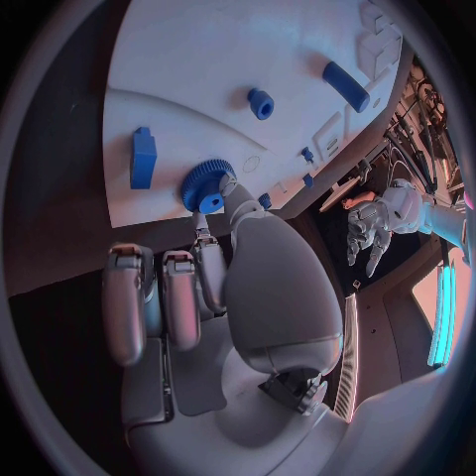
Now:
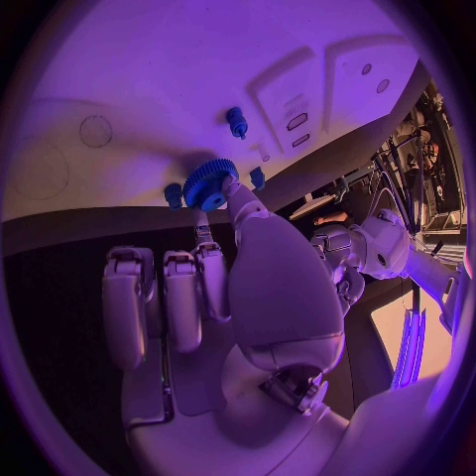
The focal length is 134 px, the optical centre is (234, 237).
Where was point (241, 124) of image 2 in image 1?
[311, 156]
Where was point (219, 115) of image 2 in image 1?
[299, 152]
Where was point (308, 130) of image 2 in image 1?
[337, 144]
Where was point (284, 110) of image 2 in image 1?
[326, 142]
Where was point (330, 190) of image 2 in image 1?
[354, 173]
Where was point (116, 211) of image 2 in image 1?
[221, 218]
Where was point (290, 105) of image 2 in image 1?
[329, 139]
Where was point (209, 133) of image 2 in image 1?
[292, 161]
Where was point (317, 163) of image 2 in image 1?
[342, 158]
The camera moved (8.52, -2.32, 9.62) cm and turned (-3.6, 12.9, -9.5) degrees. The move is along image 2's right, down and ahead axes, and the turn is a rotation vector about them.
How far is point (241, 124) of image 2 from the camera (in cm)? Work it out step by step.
In image 1: (311, 156)
Lens distortion: too large to triangulate
Depth ≈ 8.7 cm
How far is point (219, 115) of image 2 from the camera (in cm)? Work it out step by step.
In image 1: (299, 152)
Lens distortion: too large to triangulate
Depth ≈ 8.7 cm
